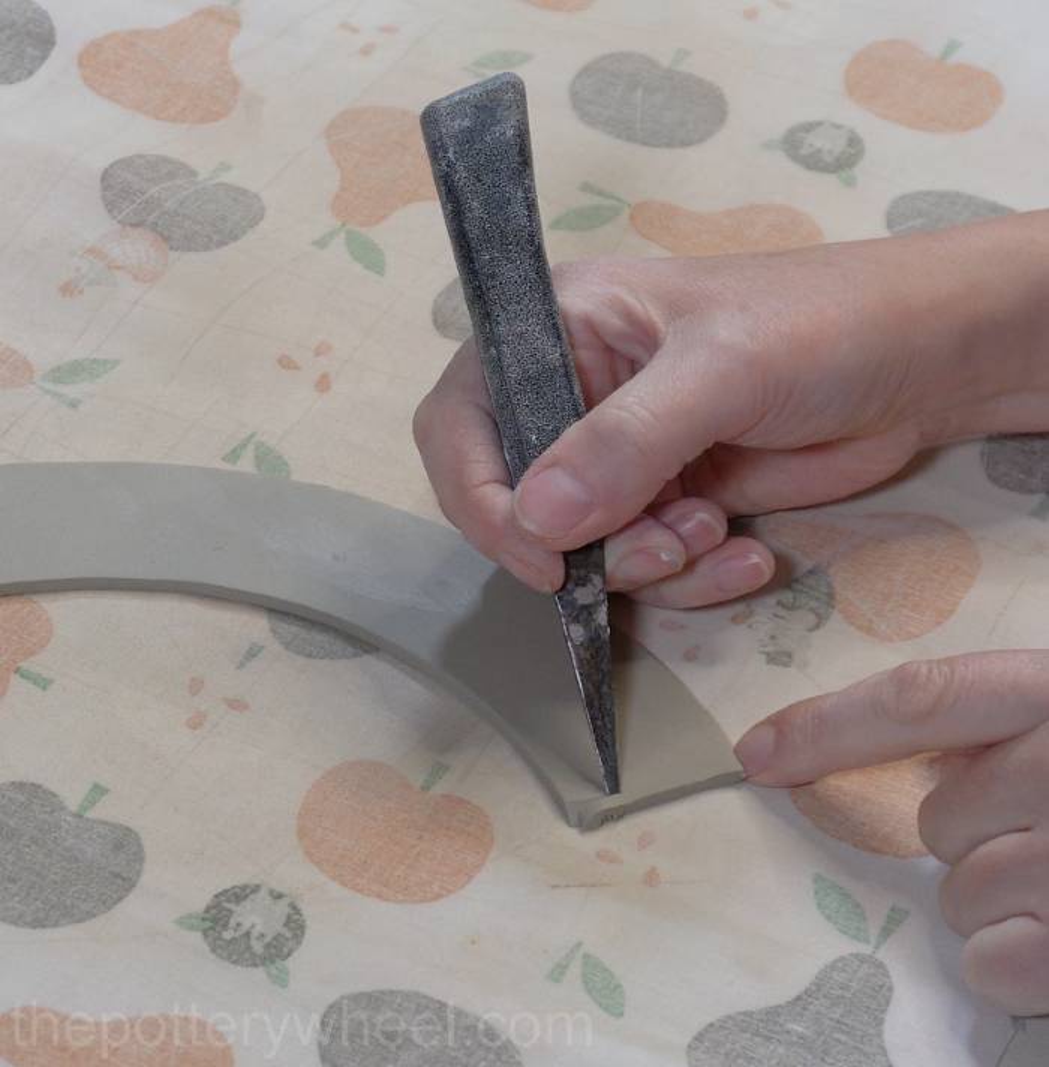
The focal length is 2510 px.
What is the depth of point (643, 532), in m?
0.636
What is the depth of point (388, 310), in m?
0.729
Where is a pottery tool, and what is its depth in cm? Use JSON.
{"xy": [519, 337], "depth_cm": 61.5}
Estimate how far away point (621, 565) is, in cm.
63.5
